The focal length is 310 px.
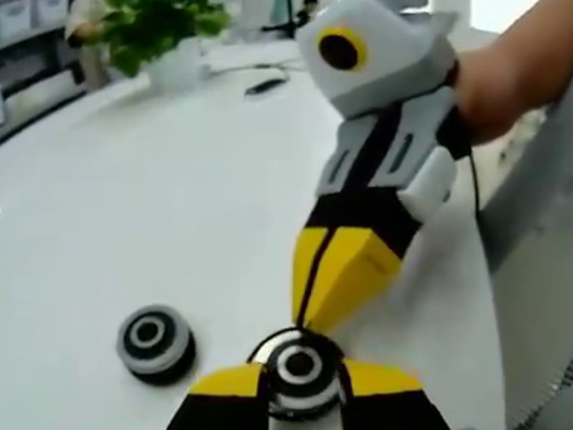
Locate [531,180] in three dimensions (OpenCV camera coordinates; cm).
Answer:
(18.6, -2.7, 18.5)

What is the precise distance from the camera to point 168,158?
364mm

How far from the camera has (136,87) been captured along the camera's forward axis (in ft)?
2.861

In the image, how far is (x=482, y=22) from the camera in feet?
10.878

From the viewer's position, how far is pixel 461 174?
0.285 m

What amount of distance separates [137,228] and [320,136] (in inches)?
9.35

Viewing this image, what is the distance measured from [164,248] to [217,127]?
0.258m

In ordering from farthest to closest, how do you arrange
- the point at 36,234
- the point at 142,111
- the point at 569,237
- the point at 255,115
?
the point at 569,237
the point at 142,111
the point at 255,115
the point at 36,234

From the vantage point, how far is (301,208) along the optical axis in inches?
10.05

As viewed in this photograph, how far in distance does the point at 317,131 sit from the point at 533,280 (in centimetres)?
141.5

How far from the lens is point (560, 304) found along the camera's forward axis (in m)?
0.979

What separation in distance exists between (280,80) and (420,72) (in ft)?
1.790

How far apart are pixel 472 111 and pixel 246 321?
0.184 metres

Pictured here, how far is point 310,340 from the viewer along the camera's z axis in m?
0.133

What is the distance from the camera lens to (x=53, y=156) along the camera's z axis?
17.81 inches

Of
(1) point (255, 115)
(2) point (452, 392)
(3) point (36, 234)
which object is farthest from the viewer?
(1) point (255, 115)

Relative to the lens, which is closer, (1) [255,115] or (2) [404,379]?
(2) [404,379]

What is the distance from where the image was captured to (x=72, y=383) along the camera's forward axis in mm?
132

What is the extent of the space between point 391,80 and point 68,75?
270.3cm

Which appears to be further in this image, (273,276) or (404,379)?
(273,276)

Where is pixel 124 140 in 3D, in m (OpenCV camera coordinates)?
(-0.260, -0.119, 0.445)

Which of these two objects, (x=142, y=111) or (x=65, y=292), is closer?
(x=65, y=292)

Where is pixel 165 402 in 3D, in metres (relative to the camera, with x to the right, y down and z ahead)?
(-0.062, 0.094, 0.129)
